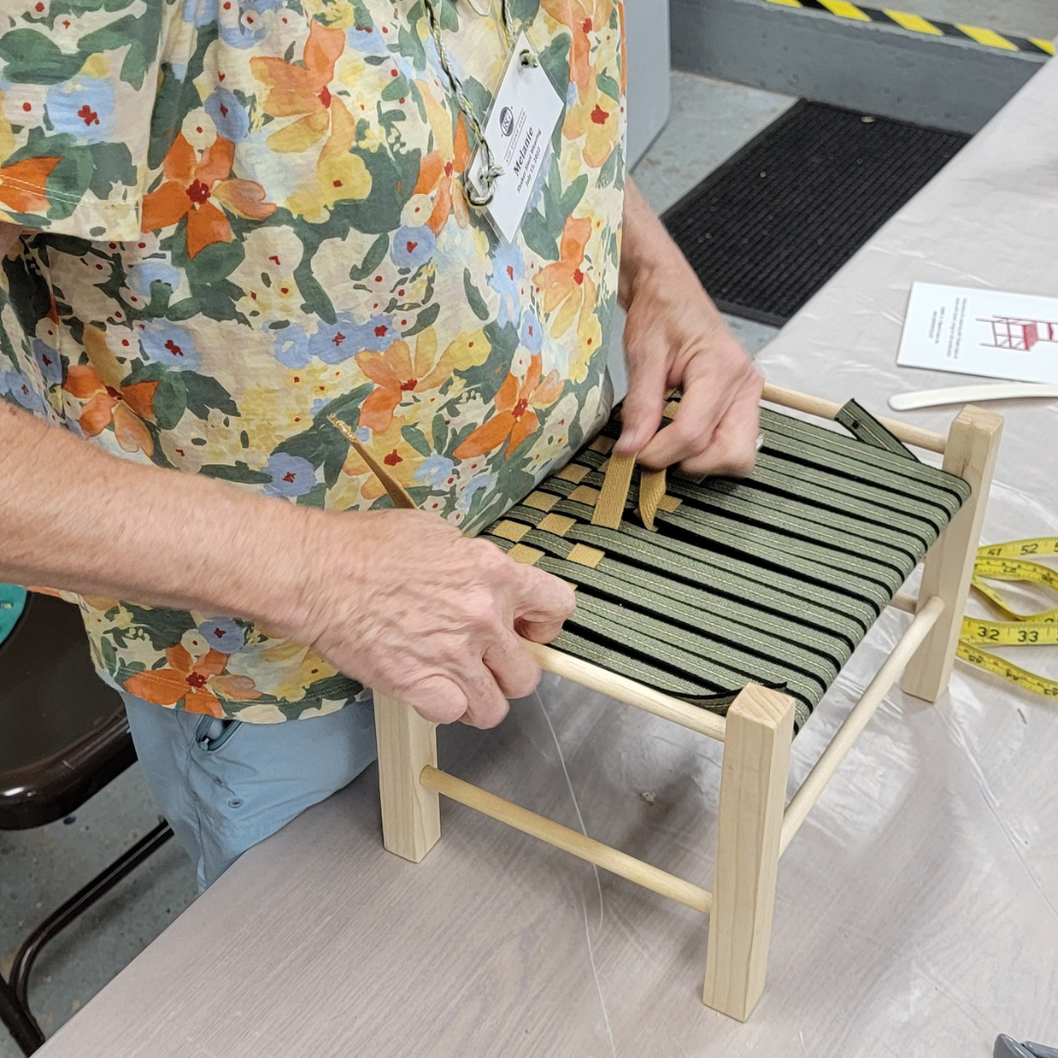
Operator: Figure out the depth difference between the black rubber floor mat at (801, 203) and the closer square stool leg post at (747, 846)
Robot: The gap is 204.1 cm.
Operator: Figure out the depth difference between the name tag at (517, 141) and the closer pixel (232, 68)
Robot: The gap is 15.3 cm.
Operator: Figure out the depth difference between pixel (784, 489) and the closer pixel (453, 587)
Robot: The gap is 18.3 cm.
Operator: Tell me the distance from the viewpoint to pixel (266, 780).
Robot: Around 124.8 cm.
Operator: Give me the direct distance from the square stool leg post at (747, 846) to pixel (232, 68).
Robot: Around 50.7 cm.
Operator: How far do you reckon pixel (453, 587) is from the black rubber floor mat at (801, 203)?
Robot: Around 216.7 cm, point to point.
